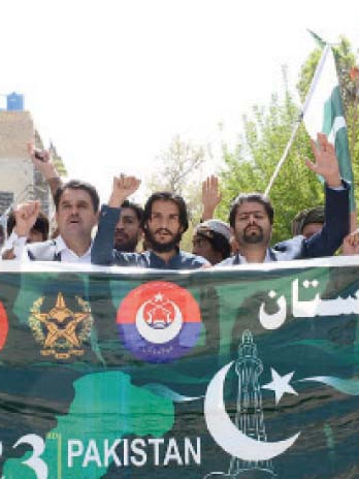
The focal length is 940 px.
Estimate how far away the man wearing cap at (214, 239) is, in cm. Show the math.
Edge pixels: (212, 218), (212, 265)
True span: about 32.6 cm
Span in pixels = 265 - 218 = 47 px
Distance = focal length * true span / span in pixels = 940 * 32.6 / 47 = 652.0 cm
